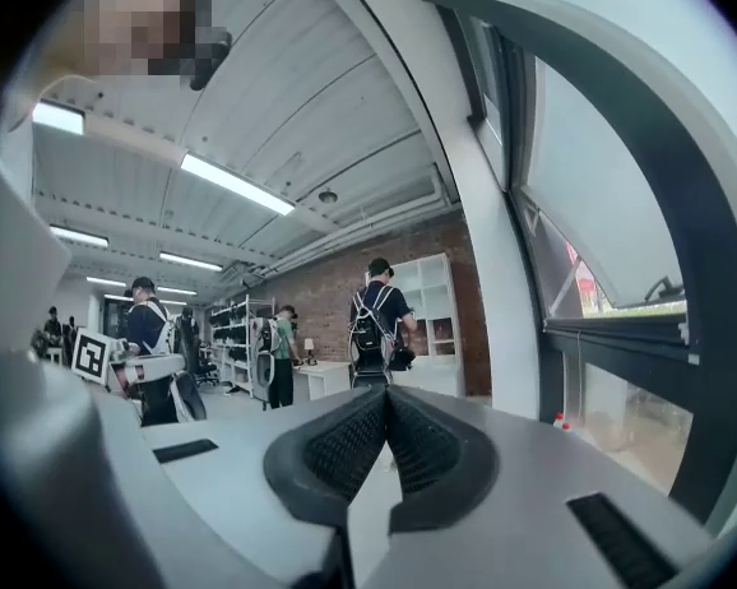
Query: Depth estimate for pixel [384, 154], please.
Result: The depth of pixel [384, 154] is 1.64 meters.
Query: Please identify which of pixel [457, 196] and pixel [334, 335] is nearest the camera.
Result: Weighing pixel [457, 196] against pixel [334, 335] for camera distance, the nearer is pixel [457, 196].
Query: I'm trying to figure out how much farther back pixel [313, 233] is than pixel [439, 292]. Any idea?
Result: The distance from the camera to pixel [313, 233] minus the distance to pixel [439, 292] comes out to 1.14 meters.
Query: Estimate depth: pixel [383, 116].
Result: Pixel [383, 116] appears at a camera distance of 1.24 meters.
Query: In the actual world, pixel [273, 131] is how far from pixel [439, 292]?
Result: Pixel [273, 131] and pixel [439, 292] are 2.17 meters apart.
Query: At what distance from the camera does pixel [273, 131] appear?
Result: Pixel [273, 131] has a depth from the camera of 1.26 meters.
